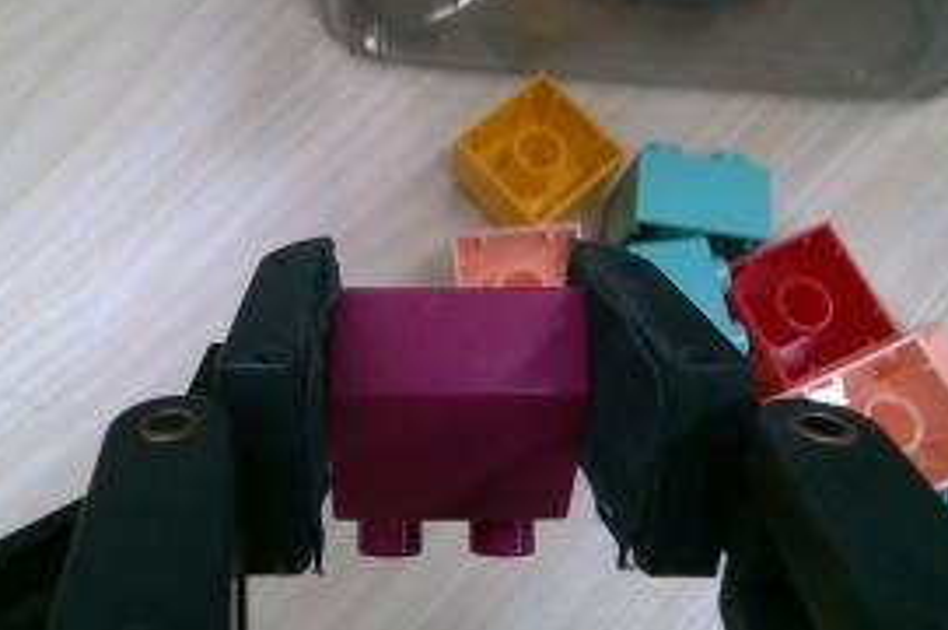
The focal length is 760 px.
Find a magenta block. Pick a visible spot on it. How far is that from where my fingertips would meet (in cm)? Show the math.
Where the fingertips would meet: pixel (452, 317), depth ≈ 11.4 cm
Magenta block: pixel (456, 362), depth ≈ 9.5 cm
Forward = object depth - fingertip depth = 9.5 - 11.4 = -1.9 cm
Right of the fingertips ≈ -0.1 cm
Down from the fingertips ≈ 0.4 cm
Distance = √(forward² + right² + down²) = √((-1.9)² + (-0.1)² + 0.4²) = 1.9 cm
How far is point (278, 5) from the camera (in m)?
0.234
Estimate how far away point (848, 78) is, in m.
0.207
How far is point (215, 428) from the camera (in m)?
0.072
